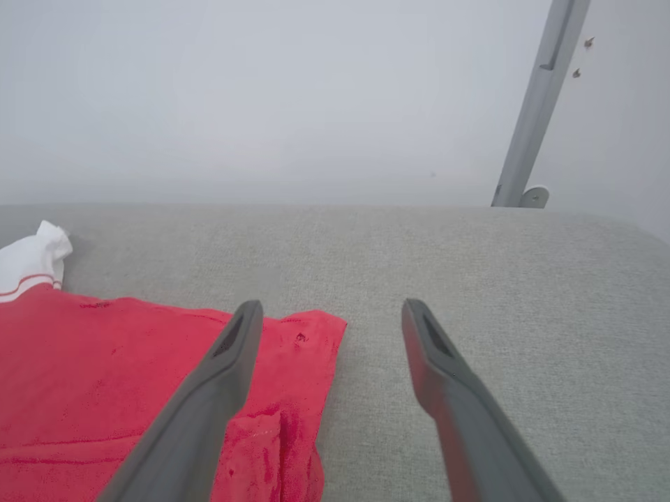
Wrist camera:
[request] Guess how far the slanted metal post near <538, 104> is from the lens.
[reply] Close to 50.7 centimeters.
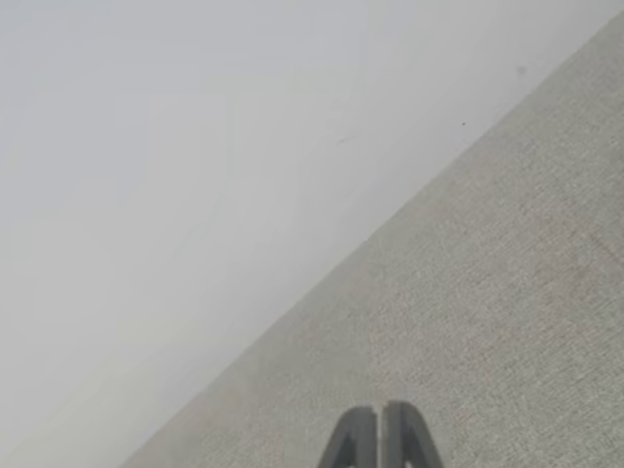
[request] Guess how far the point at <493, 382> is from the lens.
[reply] Close to 25.1 centimeters.
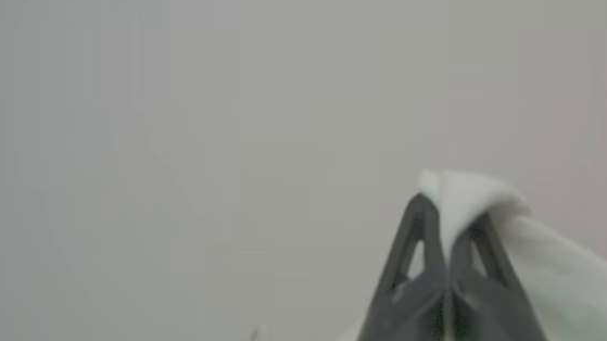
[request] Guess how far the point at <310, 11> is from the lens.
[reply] Close to 28.6 centimeters.
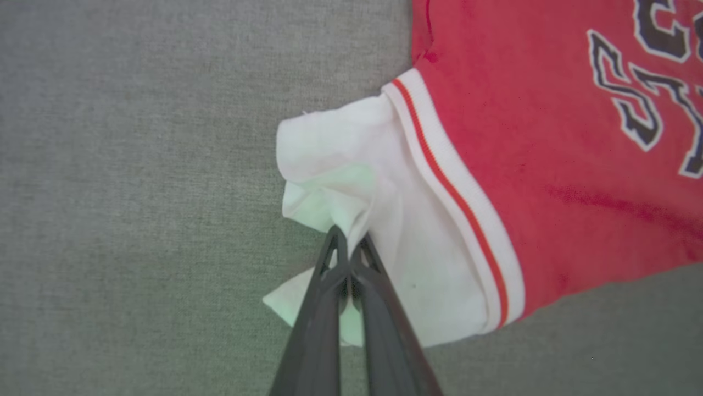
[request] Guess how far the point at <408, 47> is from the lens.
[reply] Close to 12.8 centimeters.
